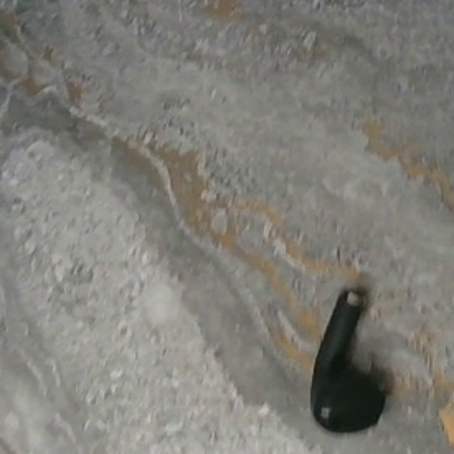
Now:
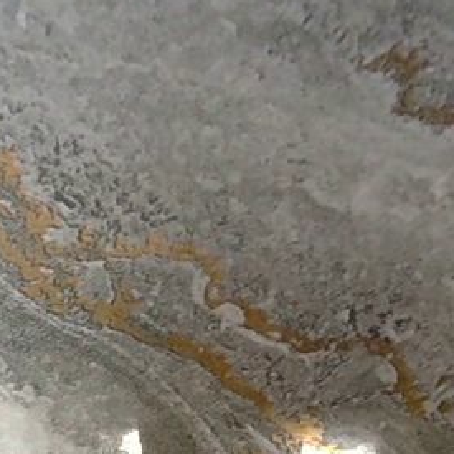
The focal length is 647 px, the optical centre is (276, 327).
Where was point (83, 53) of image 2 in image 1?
[235, 111]
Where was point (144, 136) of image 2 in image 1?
[254, 150]
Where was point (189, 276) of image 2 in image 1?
[263, 222]
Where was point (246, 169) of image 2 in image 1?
[297, 170]
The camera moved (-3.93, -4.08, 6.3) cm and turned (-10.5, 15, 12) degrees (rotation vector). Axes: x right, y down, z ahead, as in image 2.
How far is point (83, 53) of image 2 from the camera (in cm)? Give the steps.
Same point in image 1: (235, 111)
Lens distortion: small
With the camera's turn undone = (235, 111) rotated by (10.5, -15, -12) degrees = (-19, -16)
Shift in x = -19 - 83 = -102 px
Pixels from centre = -19 - 276 = -295 px
Depth = (focal length * move right - pixels from centre * move ahead) / shift = (647 * (-3.93) - (-295) * 6.3) / (-102) = (-2542.71 - (-1858.5)) / (-102) = -684.21 / (-102) = 6.7 cm
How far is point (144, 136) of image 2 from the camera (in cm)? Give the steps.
Same point in image 1: (254, 150)
Lens distortion: small
With the camera's turn undone = (254, 150) rotated by (10.5, -15, -12) degrees = (16, 29)
Shift in x = 16 - 144 = -128 px
Pixels from centre = 16 - 276 = -260 px
Depth = (focal length * move right - pixels from centre * move ahead) / shift = (647 * (-3.93) - (-260) * 6.3) / (-128) = (-2542.71 - (-1638)) / (-128) = -904.71 / (-128) = 7.1 cm
